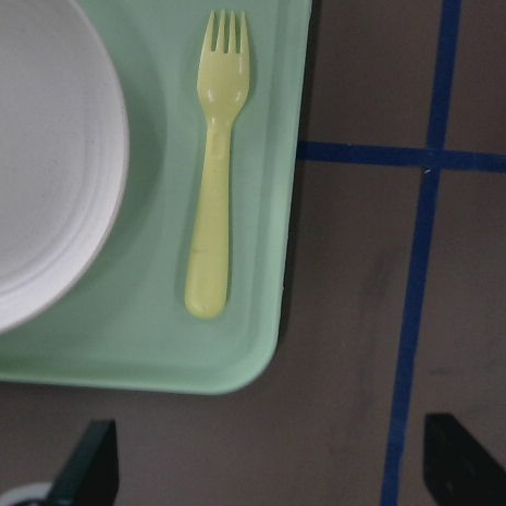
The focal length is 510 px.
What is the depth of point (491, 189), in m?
0.269
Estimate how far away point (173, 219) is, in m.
0.268
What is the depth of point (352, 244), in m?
0.272
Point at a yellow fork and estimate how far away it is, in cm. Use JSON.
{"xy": [223, 68], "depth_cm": 25.4}
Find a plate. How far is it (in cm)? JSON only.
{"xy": [25, 130], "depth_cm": 26.1}
